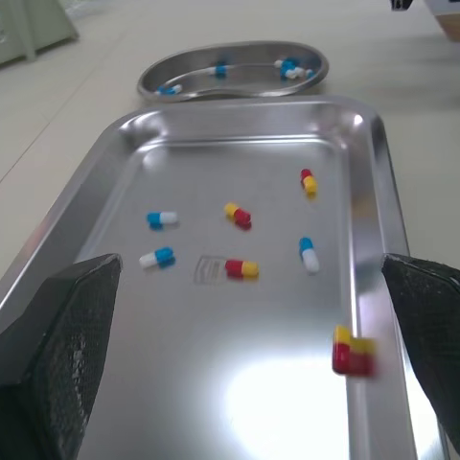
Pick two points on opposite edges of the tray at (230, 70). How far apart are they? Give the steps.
True size ≈ 18.5 cm
Endpoints: (142, 75), (328, 65)
Size in pixels = √((328 - 142)² + (75 - 65)²) = 186 px
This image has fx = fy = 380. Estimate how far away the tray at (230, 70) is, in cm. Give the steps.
Distance from the camera = focal length × true size / size in pixels = 380 × 18.5 / 186 = 37.8 cm
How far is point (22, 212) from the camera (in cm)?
29.8
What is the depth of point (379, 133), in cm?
25.1
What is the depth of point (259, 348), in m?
0.187
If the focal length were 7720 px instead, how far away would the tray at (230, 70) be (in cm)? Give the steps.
Distance from the camera = focal length × true size / size in pixels = 7720 × 18.5 / 186 = 767.8 cm
